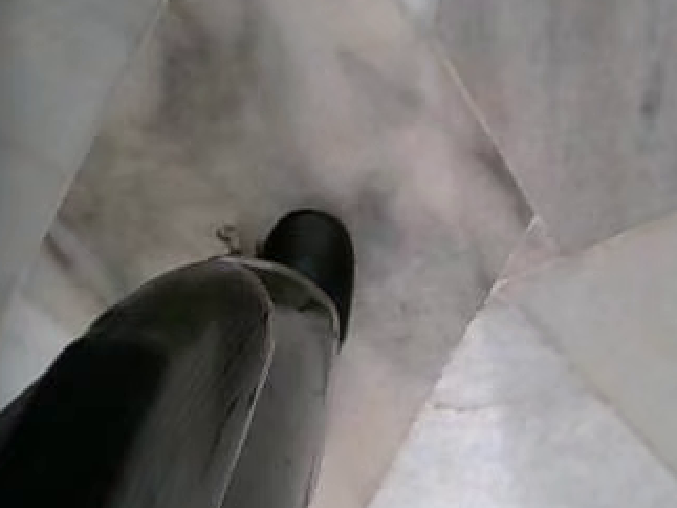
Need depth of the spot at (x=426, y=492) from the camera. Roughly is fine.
65 cm
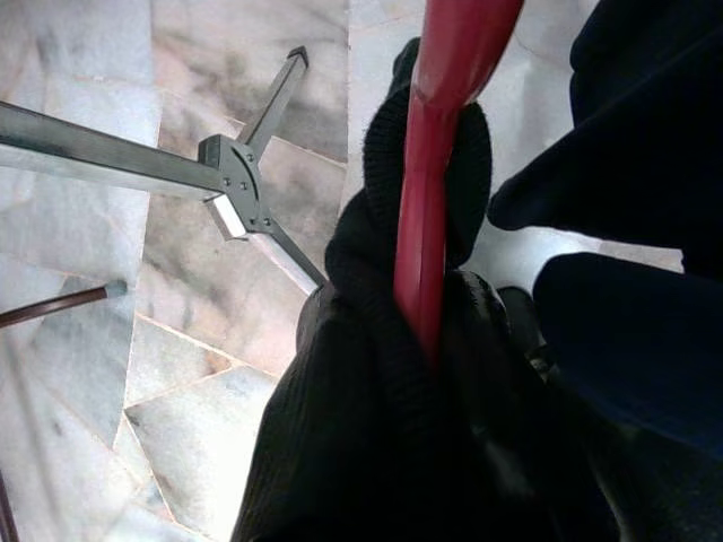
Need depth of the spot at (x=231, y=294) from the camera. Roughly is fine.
82 cm
